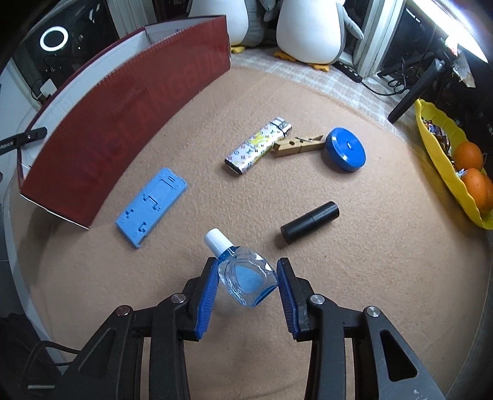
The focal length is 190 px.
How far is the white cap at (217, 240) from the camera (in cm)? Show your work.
True size ≈ 1.4 cm
Opposite edges: (209, 248), (224, 235)
Apparent size = √((224 - 209)² + (248 - 235)²) = 20 px
Depth = focal length · true size / apparent size = 190 · 1.4 / 20 = 13.3 cm
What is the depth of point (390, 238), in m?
0.154
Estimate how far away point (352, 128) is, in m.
0.200
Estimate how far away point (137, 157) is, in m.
0.187
